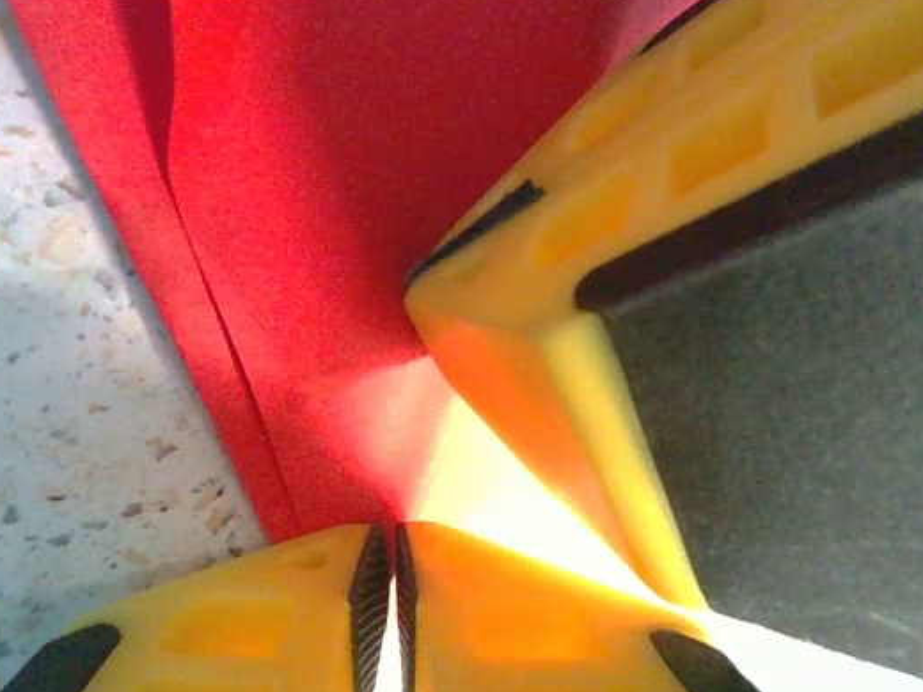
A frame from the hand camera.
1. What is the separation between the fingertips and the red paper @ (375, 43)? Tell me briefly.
My estimate: 6.5 cm.
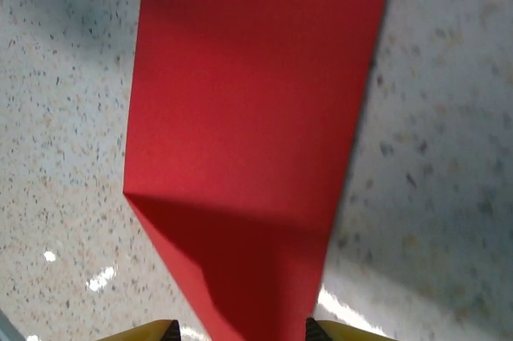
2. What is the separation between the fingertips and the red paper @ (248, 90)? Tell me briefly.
My estimate: 8.5 cm.
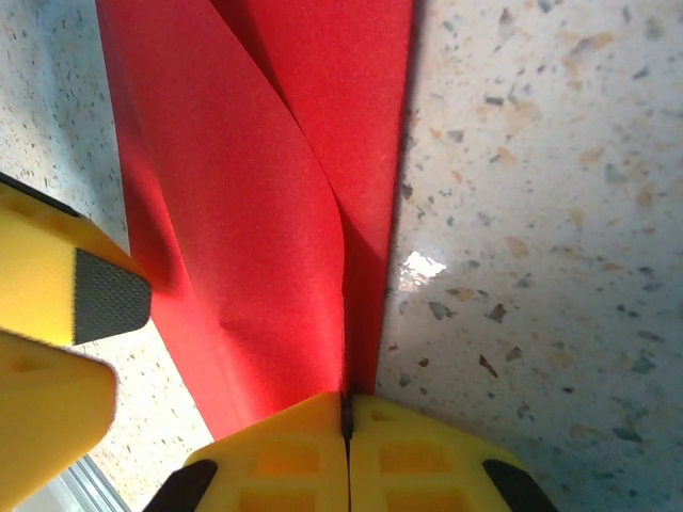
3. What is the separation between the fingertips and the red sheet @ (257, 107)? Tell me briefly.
My estimate: 6.7 cm.
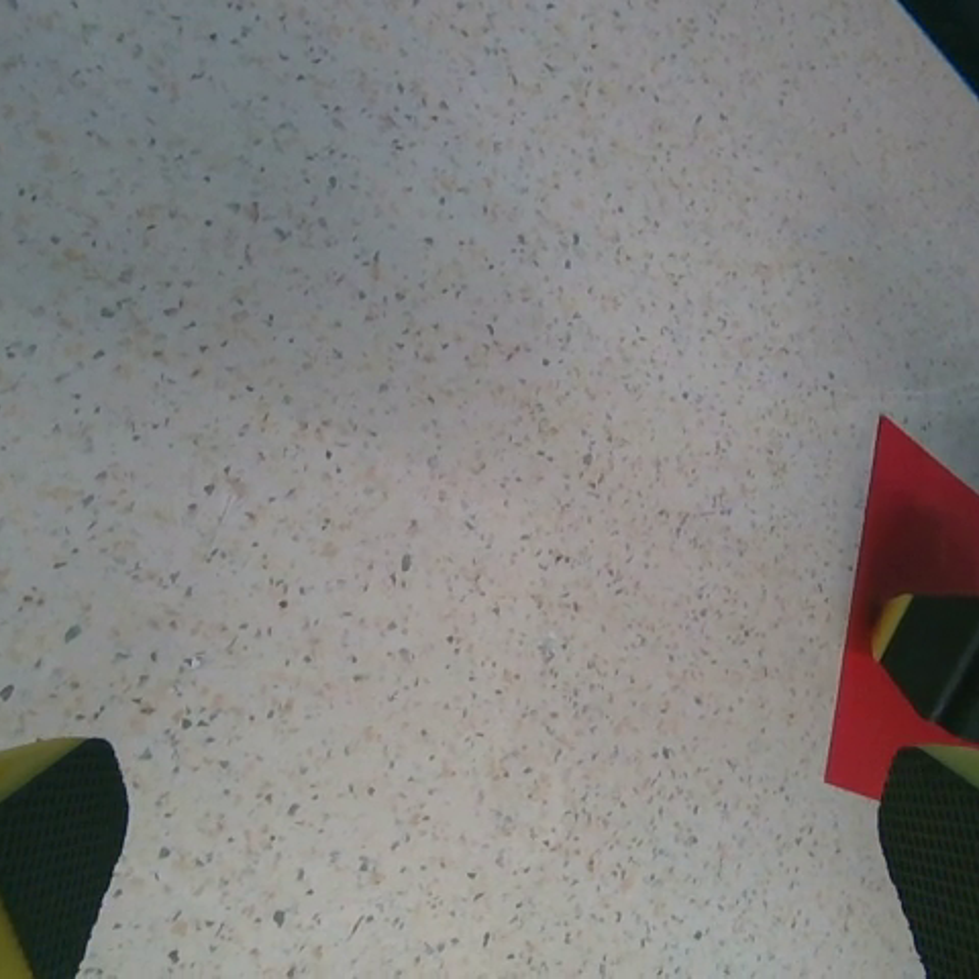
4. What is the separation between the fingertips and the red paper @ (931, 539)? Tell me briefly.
My estimate: 42.2 cm.
